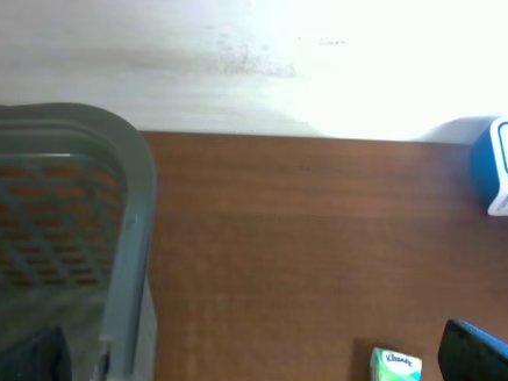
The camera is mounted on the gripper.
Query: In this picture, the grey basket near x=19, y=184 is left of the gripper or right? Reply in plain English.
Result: Left, as far as I can tell.
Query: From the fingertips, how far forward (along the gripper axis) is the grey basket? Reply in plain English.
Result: Roughly 0.190 meters ahead of the tips.
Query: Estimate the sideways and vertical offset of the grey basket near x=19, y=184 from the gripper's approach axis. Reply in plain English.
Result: Move 0.178 meters to the left and 0.034 meters down.
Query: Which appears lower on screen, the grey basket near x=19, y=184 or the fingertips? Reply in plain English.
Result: In the photo, the fingertips appear lower than the grey basket near x=19, y=184.
